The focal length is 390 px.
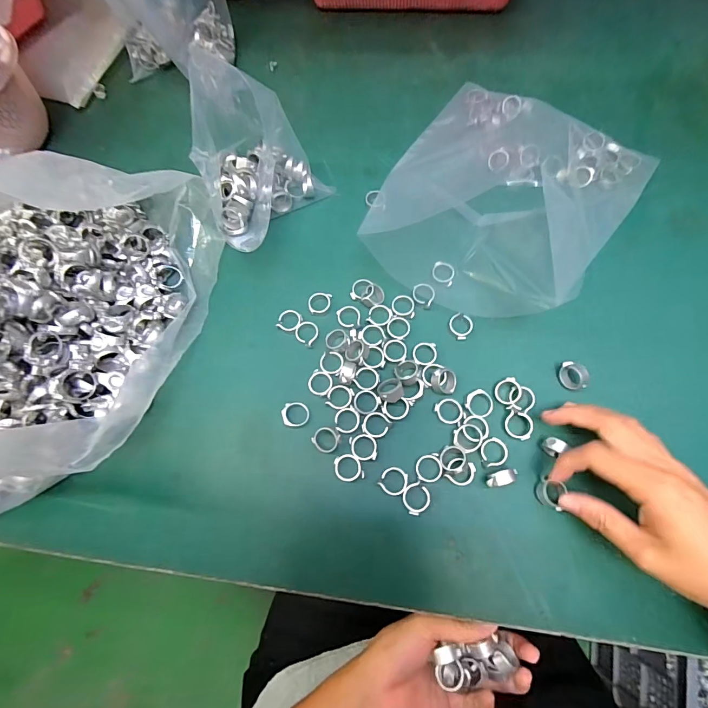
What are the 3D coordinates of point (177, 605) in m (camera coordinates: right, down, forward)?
(-0.453, 0.646, 0.989)

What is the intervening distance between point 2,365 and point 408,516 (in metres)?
0.328

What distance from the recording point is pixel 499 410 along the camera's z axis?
320 millimetres

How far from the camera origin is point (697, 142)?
411 mm

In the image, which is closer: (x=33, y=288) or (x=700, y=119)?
(x=33, y=288)

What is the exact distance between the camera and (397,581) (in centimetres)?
28.4

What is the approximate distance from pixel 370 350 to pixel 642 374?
239 millimetres

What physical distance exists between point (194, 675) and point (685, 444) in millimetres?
1141

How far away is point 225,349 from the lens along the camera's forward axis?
1.143 feet

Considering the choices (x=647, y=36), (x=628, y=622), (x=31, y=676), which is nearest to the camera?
(x=628, y=622)

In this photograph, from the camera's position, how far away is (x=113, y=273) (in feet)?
1.168

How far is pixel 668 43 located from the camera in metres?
0.459

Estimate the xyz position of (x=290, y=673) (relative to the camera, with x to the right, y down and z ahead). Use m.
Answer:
(-0.058, 0.291, 0.352)

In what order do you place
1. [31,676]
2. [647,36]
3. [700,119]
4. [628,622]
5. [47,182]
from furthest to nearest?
[31,676] > [647,36] > [700,119] > [47,182] > [628,622]

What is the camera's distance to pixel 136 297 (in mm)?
354

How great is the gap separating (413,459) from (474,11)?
22.01 inches

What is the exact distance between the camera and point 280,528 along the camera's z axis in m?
0.305

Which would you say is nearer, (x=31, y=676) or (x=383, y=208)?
(x=383, y=208)

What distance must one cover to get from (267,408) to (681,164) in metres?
0.485

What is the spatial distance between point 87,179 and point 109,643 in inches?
44.08

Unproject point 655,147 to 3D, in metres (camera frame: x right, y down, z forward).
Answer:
(0.320, -0.219, 0.409)

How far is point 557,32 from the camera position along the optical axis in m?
0.475
